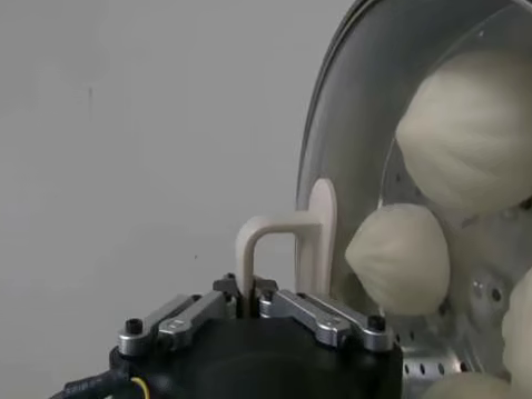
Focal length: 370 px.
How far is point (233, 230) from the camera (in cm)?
50.9
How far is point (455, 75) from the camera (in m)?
0.177
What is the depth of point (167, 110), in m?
0.481
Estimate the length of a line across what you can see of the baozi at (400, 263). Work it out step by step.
True size ≈ 6.4 cm
Edges: (364, 286), (443, 236)
Apparent size = √((443 − 364)² + (286 − 236)²) = 93 px
